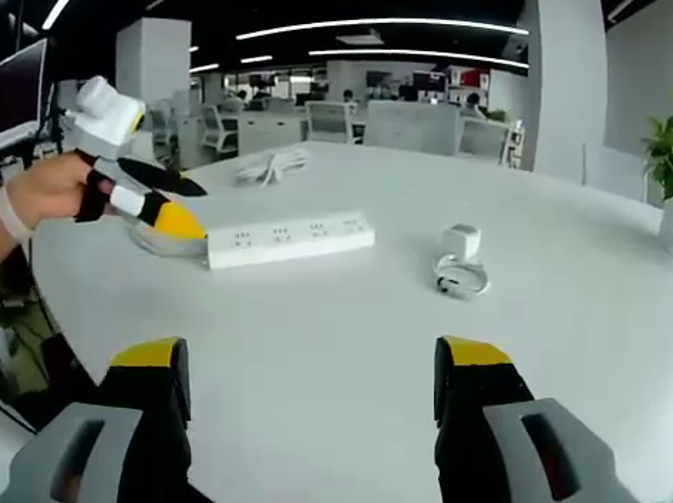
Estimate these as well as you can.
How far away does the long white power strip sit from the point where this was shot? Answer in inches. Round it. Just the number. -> 13
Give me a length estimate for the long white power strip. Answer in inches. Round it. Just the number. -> 8
